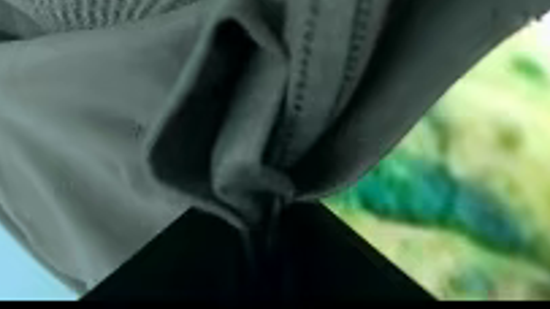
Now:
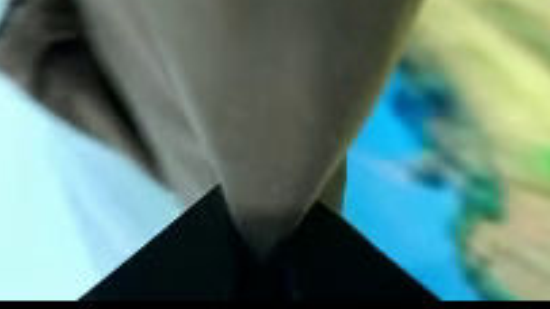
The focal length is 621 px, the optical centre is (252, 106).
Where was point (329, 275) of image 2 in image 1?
on the gripper
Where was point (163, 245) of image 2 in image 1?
on the gripper
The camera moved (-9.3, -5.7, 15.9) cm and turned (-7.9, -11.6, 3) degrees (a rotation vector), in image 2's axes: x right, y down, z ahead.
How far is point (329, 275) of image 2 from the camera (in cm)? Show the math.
Same point in image 1: it moves with the camera, so can't triangulate
Depth by eye ≈ 13.0 cm
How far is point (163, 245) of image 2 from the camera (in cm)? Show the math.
Same point in image 1: it moves with the camera, so can't triangulate
Depth by eye ≈ 14.2 cm
